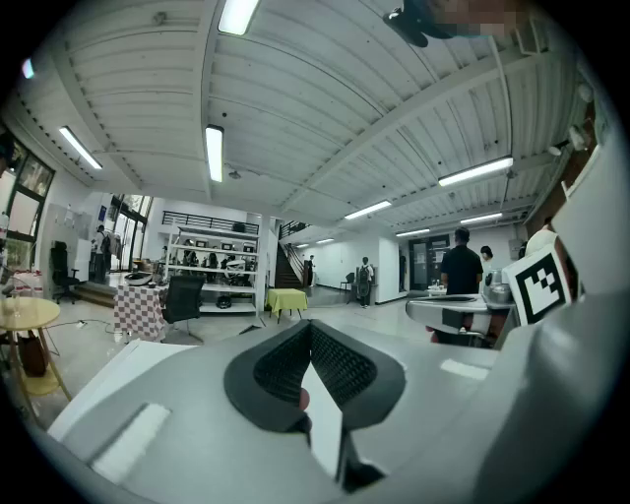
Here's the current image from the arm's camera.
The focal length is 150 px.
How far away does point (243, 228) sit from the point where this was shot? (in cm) 325.5 cm
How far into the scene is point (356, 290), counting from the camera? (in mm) 5277 mm
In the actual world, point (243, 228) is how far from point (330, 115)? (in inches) 110.6 in
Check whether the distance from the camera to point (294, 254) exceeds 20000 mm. No
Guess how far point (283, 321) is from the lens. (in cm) 300.3 cm
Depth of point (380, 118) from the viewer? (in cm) 134.5 cm
